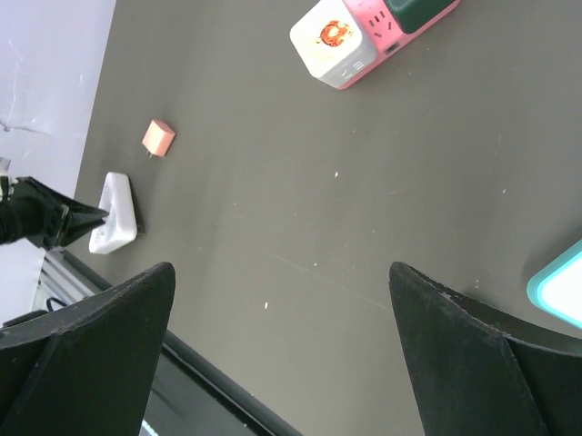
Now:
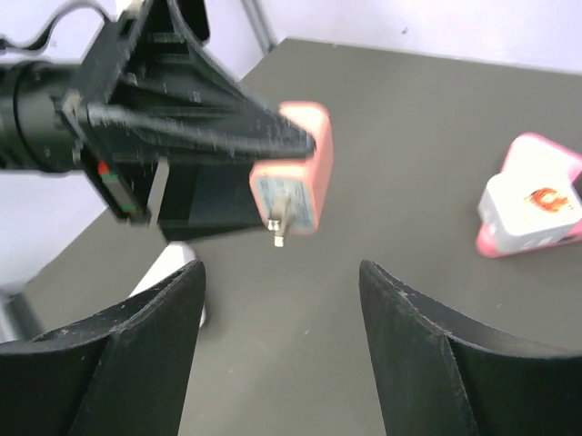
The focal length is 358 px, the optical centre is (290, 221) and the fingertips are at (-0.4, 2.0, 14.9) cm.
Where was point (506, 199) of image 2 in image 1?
[305, 46]
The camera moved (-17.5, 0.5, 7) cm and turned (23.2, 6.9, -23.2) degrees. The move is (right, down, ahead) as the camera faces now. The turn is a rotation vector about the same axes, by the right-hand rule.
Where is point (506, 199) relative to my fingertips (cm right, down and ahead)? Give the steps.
In image 1: (305, 46)
Lens distortion: small
Corrected for the turn = (305, 46) rotated by (-23.2, -6.9, 23.2) degrees = (296, 210)
Disparity in x = 296 - 506 = -210 px
Pixels from centre = 296 - 290 = 6 px
Depth = (focal length · move right - pixels from centre · move ahead) / disparity = (358 · (-17.5) - 6 · 7) / (-210) = (-6265 - 42) / (-210) = -6307 / (-210) = 30.0 cm
Right of the camera ≈ 18.3 cm
Down from the camera ≈ -1.8 cm
From the fingertips = (right, down, depth) - fingertips = (18.3, -1.8, 30.0) - (-0.4, 2.0, 14.9) = (18.7, -3.8, 15.1) cm
Is that point where the fingertips would close? no
